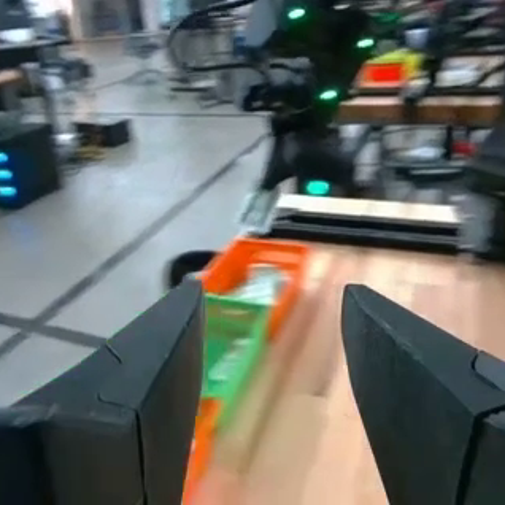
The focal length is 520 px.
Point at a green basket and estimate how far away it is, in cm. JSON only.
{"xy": [235, 316], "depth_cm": 58.6}
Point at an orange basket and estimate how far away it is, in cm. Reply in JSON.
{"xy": [250, 251], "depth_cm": 72.5}
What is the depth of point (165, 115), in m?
5.495
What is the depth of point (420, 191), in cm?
265.0
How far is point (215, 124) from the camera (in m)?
5.100
